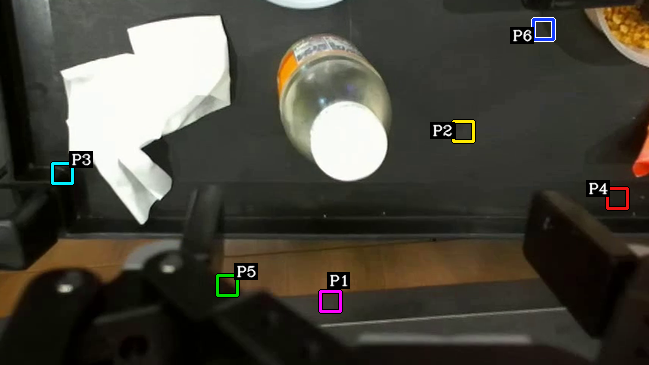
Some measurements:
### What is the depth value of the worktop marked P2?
41.6 centimetres.

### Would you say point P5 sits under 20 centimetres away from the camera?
Yes.

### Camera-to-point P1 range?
44.2 centimetres.

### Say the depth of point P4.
44.7 centimetres.

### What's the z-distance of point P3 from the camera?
39.9 centimetres.

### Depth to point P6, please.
38.8 centimetres.

